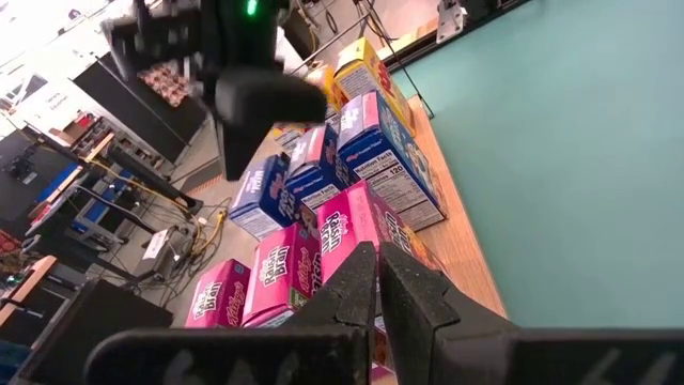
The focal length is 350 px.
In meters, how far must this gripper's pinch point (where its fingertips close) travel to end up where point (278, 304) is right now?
0.116

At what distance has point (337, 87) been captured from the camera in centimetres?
42.2

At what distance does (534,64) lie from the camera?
45.2 cm

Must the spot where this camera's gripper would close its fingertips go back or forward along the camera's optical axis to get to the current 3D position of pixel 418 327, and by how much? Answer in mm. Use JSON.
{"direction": "back", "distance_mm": 45}

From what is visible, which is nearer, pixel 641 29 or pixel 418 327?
pixel 418 327

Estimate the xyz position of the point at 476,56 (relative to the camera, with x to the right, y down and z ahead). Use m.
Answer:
(0.210, -0.225, 0.552)

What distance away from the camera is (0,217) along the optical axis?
2.575 meters

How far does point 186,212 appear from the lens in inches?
139.97

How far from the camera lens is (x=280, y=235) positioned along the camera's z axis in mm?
249

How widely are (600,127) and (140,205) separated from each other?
406.5cm

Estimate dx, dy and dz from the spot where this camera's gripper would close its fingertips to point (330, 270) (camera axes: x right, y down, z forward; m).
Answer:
(-0.018, 0.022, 0.083)

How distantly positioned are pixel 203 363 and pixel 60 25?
229.25 inches

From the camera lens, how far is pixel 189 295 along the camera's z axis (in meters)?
2.563

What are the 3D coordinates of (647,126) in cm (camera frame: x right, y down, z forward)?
(27.1, -6.3, 30.8)

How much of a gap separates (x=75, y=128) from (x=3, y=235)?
7.163 ft

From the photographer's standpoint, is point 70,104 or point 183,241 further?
point 70,104

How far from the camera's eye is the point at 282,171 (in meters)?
0.362

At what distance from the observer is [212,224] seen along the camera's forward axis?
3171 millimetres

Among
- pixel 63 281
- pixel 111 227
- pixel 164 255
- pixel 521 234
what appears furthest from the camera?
pixel 111 227

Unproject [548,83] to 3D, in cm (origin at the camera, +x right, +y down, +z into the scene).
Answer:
(24.7, -13.6, 41.6)

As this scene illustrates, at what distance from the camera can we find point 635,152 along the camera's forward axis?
0.983 ft

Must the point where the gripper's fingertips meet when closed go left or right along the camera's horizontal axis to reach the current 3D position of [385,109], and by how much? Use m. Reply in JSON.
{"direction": "right", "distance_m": 0.025}

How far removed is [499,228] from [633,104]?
174mm

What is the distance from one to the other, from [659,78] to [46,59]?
5.634 meters

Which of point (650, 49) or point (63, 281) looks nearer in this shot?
point (650, 49)

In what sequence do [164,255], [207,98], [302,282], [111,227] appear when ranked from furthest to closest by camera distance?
[111,227] → [164,255] → [207,98] → [302,282]

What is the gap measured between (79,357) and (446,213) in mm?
2463
